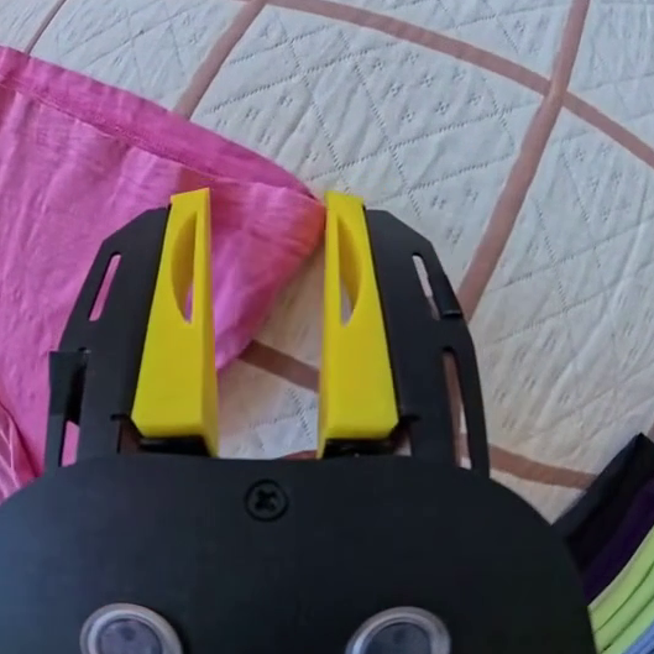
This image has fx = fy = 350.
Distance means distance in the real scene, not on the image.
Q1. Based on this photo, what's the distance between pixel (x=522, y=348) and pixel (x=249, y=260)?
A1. 145 millimetres

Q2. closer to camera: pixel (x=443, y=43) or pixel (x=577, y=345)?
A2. pixel (x=443, y=43)

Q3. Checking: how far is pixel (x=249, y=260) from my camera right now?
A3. 162 millimetres

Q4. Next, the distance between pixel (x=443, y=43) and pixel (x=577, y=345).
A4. 176 millimetres

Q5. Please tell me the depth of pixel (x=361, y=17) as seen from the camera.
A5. 138 millimetres

